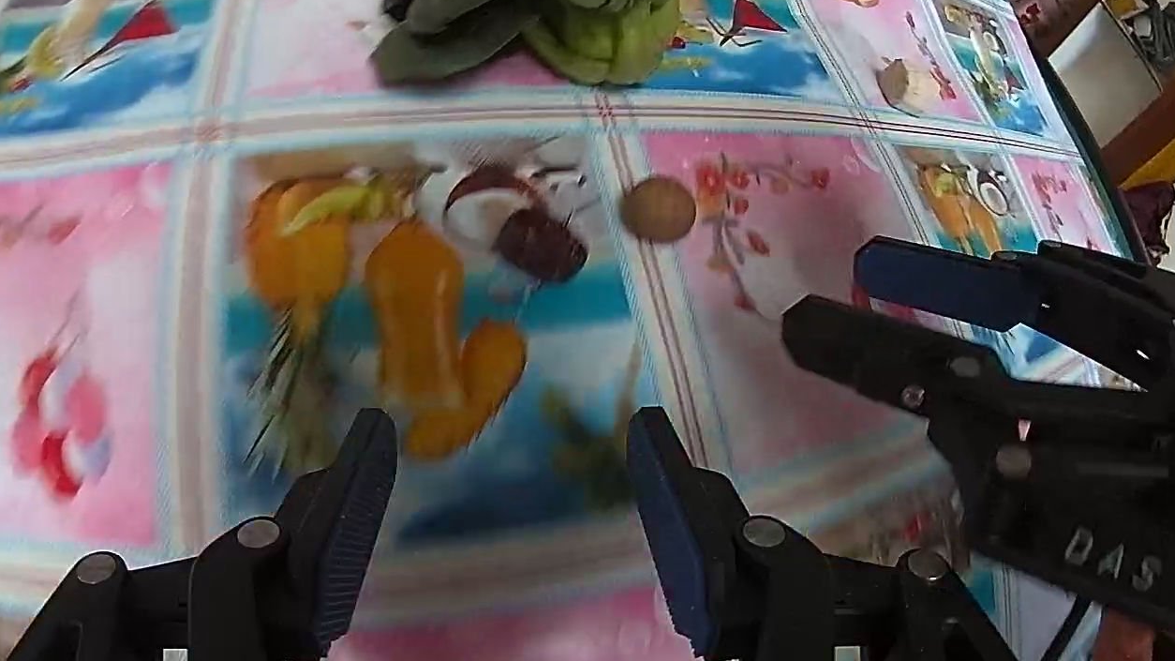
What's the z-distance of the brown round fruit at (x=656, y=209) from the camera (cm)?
17.4 cm.
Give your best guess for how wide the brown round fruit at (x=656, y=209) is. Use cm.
2.4 cm.
